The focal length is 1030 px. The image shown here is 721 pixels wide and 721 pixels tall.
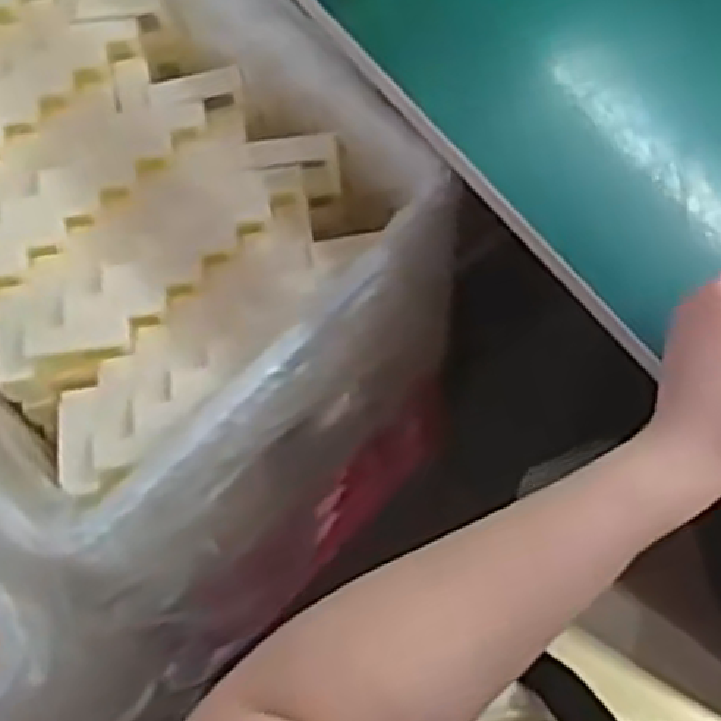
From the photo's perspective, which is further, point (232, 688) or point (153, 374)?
point (153, 374)

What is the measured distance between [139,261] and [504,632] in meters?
0.457

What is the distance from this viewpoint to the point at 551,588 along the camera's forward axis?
0.422 meters

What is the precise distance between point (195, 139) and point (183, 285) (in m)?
0.122

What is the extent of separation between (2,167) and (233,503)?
31.6cm

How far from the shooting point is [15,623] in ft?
2.059

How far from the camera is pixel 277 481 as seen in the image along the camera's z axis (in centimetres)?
79.1

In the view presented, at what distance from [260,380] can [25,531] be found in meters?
0.156

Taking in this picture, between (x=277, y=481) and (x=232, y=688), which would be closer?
(x=232, y=688)

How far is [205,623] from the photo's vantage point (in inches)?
30.28

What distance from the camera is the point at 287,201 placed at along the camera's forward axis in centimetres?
78.1

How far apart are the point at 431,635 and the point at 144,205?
0.483 meters

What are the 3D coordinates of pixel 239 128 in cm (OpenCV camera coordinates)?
(-9.3, -18.4, 81.5)

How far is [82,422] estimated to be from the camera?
0.747 metres

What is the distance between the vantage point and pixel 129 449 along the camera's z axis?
728 millimetres

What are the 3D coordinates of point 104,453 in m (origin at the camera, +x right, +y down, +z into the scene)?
(-0.167, 0.059, 0.728)

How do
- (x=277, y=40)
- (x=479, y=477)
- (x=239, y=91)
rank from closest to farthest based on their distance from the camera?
1. (x=277, y=40)
2. (x=239, y=91)
3. (x=479, y=477)

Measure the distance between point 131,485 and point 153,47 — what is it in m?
0.402

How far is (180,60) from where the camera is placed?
89.6 centimetres

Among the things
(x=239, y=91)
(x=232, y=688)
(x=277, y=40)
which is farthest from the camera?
(x=239, y=91)

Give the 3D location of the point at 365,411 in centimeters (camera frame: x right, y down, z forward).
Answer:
(0.7, 3.9, 83.8)

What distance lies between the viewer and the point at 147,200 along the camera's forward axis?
31.49 inches
